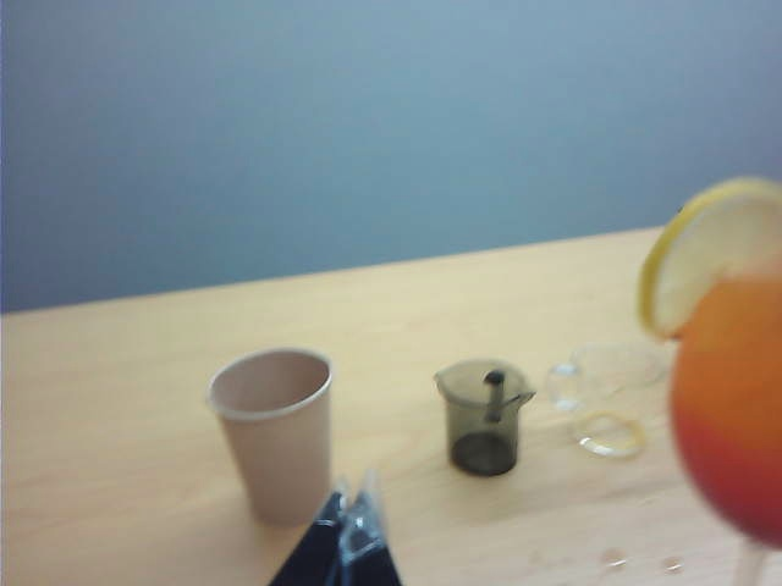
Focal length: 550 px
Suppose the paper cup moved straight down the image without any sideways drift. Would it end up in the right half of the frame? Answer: No.
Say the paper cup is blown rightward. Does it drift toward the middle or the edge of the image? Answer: The middle.
